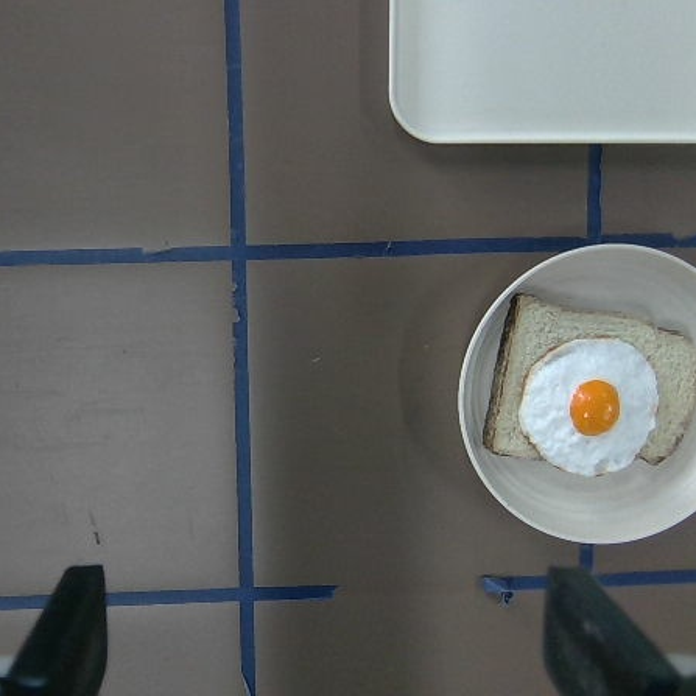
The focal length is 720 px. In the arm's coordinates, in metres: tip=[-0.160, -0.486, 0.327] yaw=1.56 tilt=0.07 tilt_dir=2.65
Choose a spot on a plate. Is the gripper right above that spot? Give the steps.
Plate: at (611, 513)
Spot straight below the gripper: (271, 385)
Offset right in the picture ~ 0.230 m
Offset up in the picture ~ -0.093 m
Picture right, in the arm's axes = (cos(yaw), sin(yaw)) = (cos(1.56), sin(1.56)) = (0.011, 1.000)
Picture up, in the arm's axes = (-sin(yaw), cos(yaw)) = (-1.000, 0.011)
Move = offset right * picture right + offset up * picture up = 0.230 * (0.011, 1.000) + (-0.093) * (-1.000, 0.011) = (0.096, 0.229) m
Goal = tip + move = (-0.160, -0.486) + (0.096, 0.229) = (-0.064, -0.257) m
Length of the move = sqrt(0.096**2 + 0.229**2) = 0.248 m
Lined up (within 0.02 m)? 0.248 >= 0.02, so no
